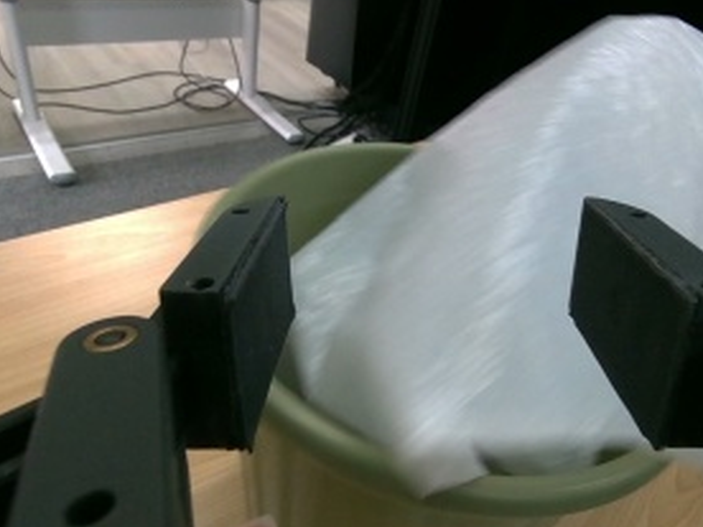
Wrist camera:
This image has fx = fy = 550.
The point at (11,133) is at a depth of 69.3 inches.
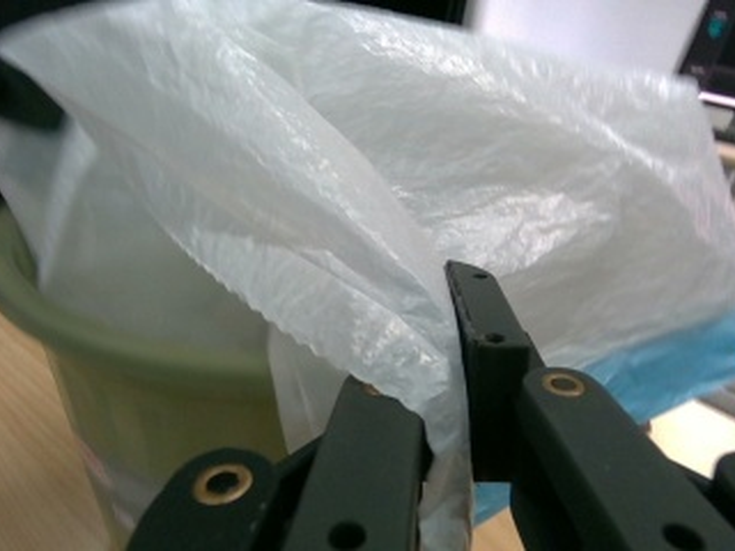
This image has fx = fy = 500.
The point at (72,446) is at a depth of 13.6 inches.
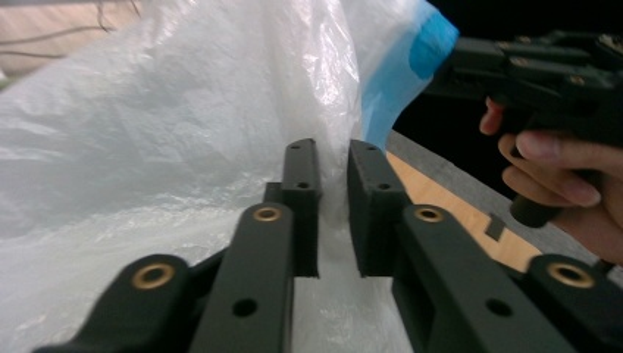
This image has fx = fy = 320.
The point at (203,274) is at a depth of 2.5 inches.
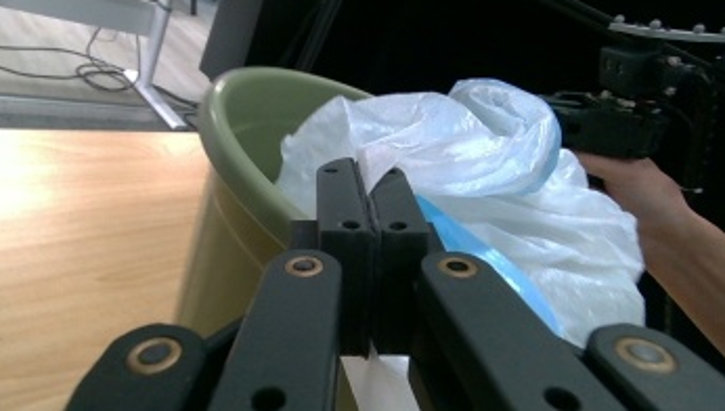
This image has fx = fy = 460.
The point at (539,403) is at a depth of 2.0 inches.
